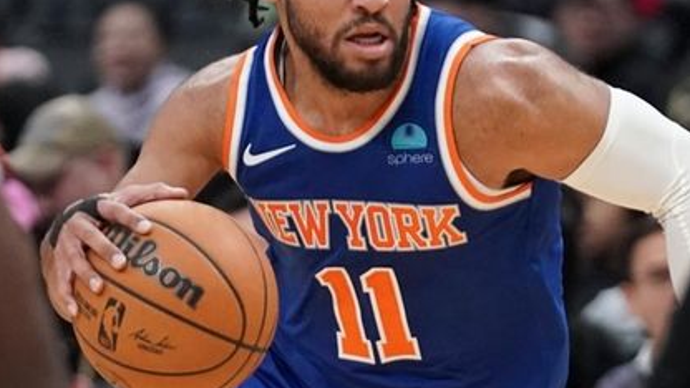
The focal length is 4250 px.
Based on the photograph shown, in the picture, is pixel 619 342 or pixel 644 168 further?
pixel 619 342

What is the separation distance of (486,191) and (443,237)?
0.14 m

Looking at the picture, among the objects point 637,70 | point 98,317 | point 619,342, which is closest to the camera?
point 98,317

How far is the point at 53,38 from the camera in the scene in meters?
24.9

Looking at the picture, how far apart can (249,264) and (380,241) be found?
58cm

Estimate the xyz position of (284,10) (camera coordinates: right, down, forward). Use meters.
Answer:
(-0.14, -0.41, 9.62)

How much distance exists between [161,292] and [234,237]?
0.30 m

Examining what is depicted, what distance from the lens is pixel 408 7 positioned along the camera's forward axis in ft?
30.4

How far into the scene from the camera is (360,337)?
9.31 metres

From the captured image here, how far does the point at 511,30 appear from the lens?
17.9 meters

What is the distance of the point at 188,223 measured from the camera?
8595 mm

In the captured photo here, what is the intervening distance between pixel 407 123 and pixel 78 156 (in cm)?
511

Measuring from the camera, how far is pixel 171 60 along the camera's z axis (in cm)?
2217

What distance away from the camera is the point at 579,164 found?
29.5 ft

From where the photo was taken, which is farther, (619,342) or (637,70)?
(637,70)

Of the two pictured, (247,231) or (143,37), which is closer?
(247,231)

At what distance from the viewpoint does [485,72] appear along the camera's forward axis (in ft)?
29.7

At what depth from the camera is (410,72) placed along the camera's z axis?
9.22m

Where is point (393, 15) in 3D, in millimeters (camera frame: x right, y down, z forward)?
(105, -384, 9162)

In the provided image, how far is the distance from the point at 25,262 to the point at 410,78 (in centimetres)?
390

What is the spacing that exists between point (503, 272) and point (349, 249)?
338mm

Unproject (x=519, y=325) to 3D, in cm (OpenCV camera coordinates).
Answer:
(38, 29, 931)

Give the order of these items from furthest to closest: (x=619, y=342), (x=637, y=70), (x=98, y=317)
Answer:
1. (x=637, y=70)
2. (x=619, y=342)
3. (x=98, y=317)
